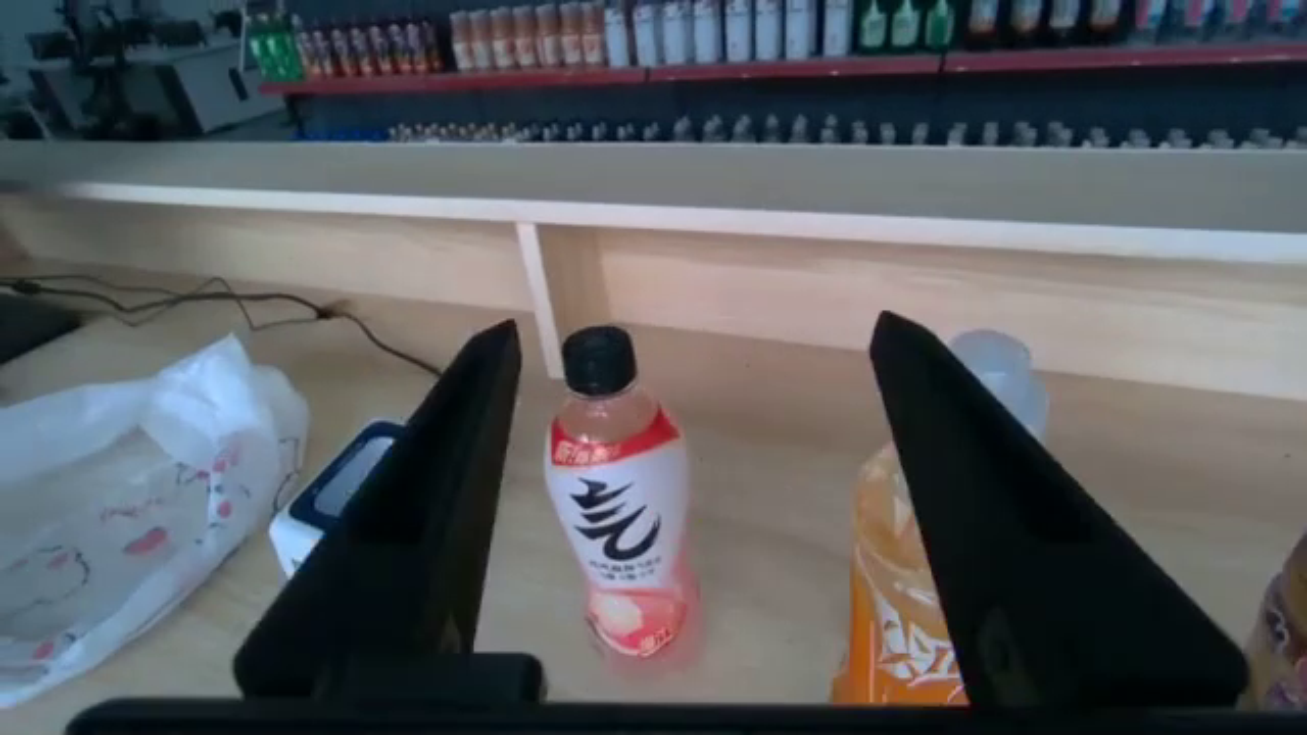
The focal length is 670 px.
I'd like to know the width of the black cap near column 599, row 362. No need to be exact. 3 cm
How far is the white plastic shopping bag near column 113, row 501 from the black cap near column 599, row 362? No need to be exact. 49 cm
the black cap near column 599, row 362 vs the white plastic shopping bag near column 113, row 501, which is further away the white plastic shopping bag
